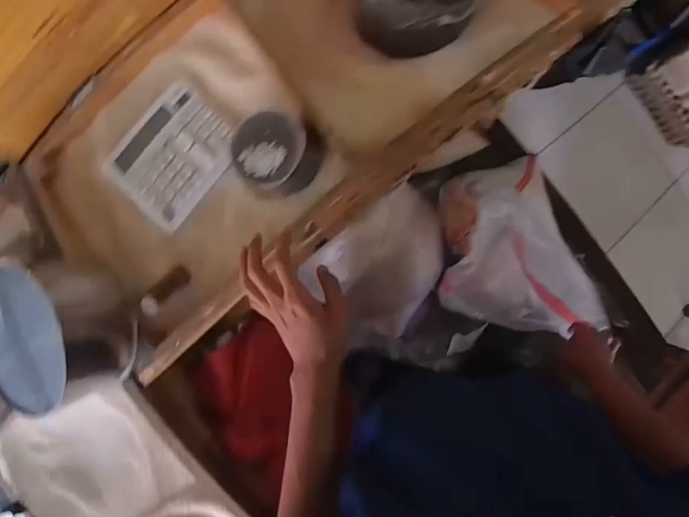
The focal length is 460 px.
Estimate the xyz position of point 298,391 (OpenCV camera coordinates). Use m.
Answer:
(-0.054, 0.142, 0.477)

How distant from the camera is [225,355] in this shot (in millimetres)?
822

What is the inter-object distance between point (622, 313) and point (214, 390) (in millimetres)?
1257

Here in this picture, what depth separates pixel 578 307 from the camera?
72.7cm

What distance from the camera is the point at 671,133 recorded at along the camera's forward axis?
4.085 feet

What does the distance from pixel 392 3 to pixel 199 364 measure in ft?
2.196

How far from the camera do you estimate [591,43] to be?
2.562 feet

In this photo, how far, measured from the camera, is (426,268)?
1168mm

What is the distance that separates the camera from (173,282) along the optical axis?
0.642 meters

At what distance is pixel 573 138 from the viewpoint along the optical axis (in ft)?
5.759

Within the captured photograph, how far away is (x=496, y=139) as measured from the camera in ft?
4.165

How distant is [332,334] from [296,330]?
0.124 ft

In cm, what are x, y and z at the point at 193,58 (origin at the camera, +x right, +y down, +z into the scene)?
(-24.3, -29.0, 62.1)

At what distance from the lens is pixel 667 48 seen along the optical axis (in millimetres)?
1078

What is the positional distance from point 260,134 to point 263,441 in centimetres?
49.1

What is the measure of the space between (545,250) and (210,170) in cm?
58.9

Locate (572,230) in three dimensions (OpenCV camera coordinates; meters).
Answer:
(0.702, -0.080, 1.288)

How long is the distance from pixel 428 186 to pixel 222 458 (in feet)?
3.067
